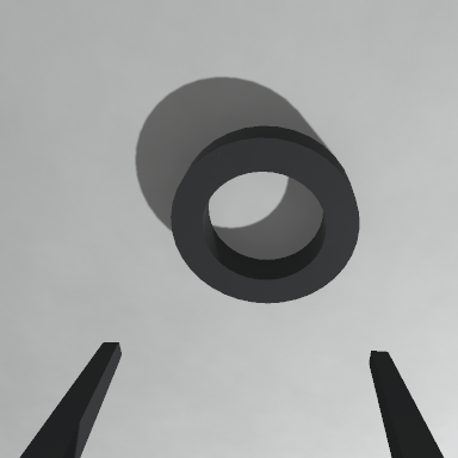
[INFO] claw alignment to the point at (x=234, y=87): left: 0.013 metres and up: 0.076 metres
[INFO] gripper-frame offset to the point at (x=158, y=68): left: 0.057 metres, up: 0.086 metres and forward: 0.129 metres
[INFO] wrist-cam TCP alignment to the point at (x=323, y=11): right: 0.034 metres and up: 0.115 metres
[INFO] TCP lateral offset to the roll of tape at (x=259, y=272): right: 0.003 metres
